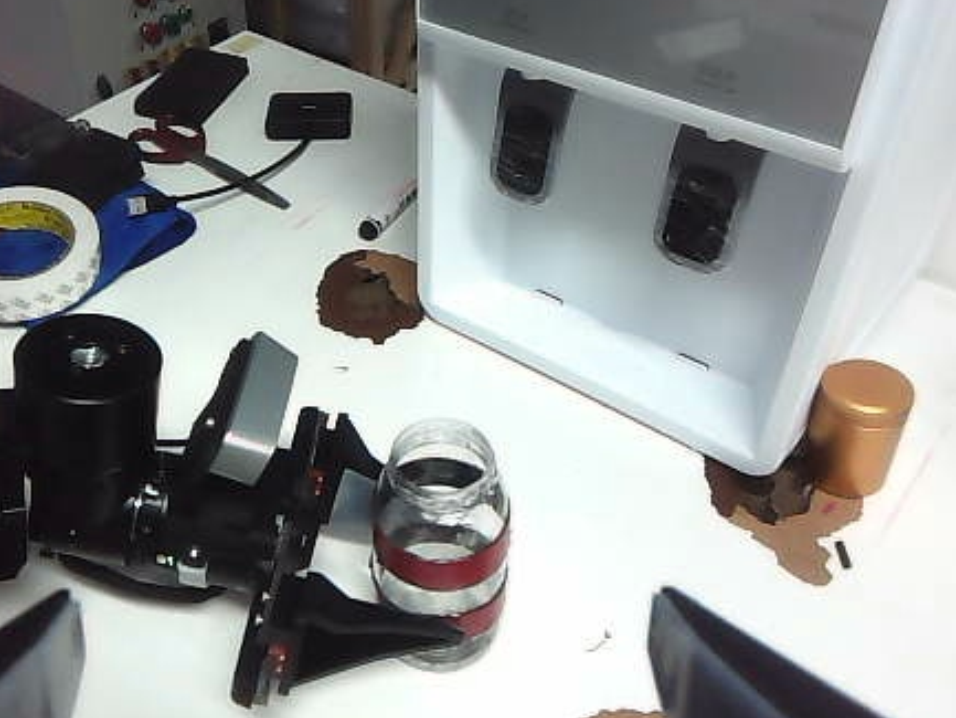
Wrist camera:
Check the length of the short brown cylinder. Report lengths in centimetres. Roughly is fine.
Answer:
close to 8cm
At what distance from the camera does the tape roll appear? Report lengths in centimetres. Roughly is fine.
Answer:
The camera is 68cm from the tape roll.
